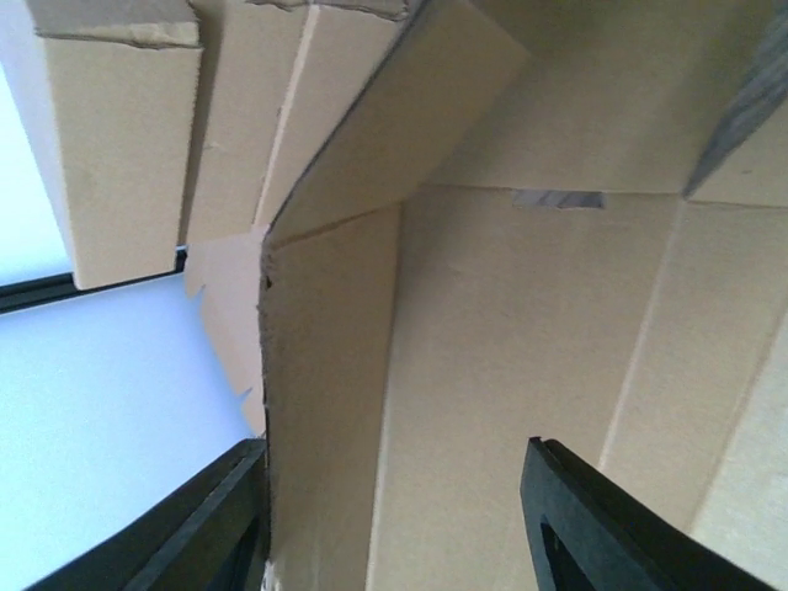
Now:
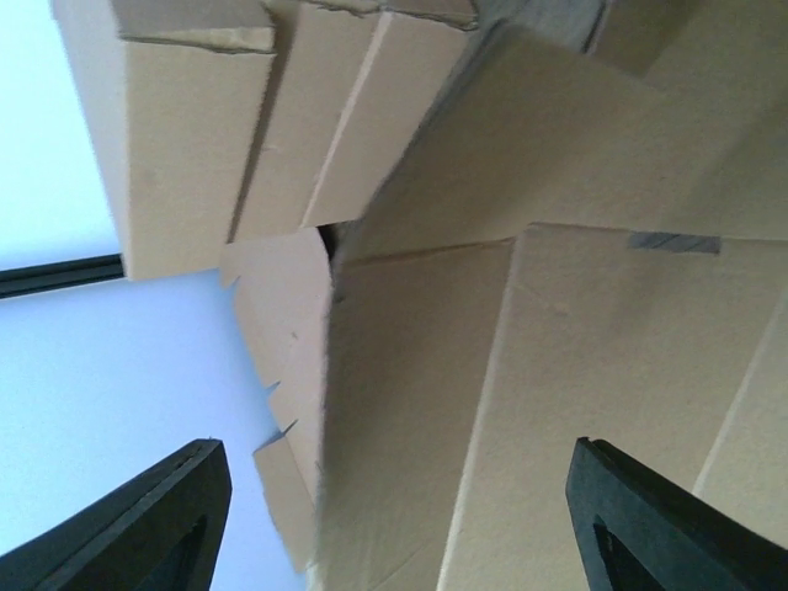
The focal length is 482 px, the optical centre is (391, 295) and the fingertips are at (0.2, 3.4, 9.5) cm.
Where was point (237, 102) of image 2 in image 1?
[169, 99]
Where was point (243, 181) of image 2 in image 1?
[186, 180]
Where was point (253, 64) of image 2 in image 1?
[181, 59]
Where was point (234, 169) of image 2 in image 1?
[176, 167]
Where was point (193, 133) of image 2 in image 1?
[128, 132]
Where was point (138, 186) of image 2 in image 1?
[76, 189]
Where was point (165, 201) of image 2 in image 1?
[107, 203]
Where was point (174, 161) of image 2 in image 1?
[111, 162]
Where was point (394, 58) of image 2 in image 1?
[328, 50]
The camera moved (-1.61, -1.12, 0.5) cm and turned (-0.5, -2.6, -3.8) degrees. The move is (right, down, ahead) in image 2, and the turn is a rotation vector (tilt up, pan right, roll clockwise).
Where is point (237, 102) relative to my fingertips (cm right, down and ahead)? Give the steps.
In image 1: (169, 99)
Lens distortion: small
Corrected for the turn = (169, 99) rotated by (0.5, 2.6, 3.8) degrees = (207, 84)
Shift in x = 207 - 237 = -30 px
Pixels from centre = 207 - 391 = -184 px
Depth = (focal length * move right - pixels from centre * move ahead) / shift = (482 * (-1.61) - (-184) * 0.5) / (-30) = (-776.02 - (-92)) / (-30) = -684.02 / (-30) = 22.8 cm
Right of the camera = (x - centre x) * depth / focal length = (237 - 391) * 22.8 / 482 = -7.3 cm
Down from the camera = (y - centre y) * depth / focal length = (102 - 295) * 22.8 / 482 = -9.1 cm
Offset = (right, down, depth) - fingertips = (-7.3, -9.1, 22.8) - (0.2, 3.4, 9.5) = (-7.5, -12.5, 13.3) cm
Would closing now pinch that exact spot? no
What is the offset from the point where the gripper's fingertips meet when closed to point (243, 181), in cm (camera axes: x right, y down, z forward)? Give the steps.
In image 1: (186, 180)
Lens distortion: small
Corrected for the turn = (186, 180) rotated by (0.5, 2.6, 3.8) degrees = (219, 165)
Shift in x = 219 - 243 = -24 px
Pixels from centre = 219 - 391 = -172 px
Depth = (focal length * move right - pixels from centre * move ahead) / shift = (482 * (-1.61) - (-172) * 0.5) / (-24) = (-776.02 - (-86)) / (-24) = -690.02 / (-24) = 28.8 cm
Right of the camera = (x - centre x) * depth / focal length = (243 - 391) * 28.8 / 482 = -8.8 cm
Down from the camera = (y - centre y) * depth / focal length = (181 - 295) * 28.8 / 482 = -6.8 cm
Offset = (right, down, depth) - fingertips = (-8.8, -6.8, 28.8) - (0.2, 3.4, 9.5) = (-9.0, -10.2, 19.3) cm
Would closing now pinch that exact spot? no
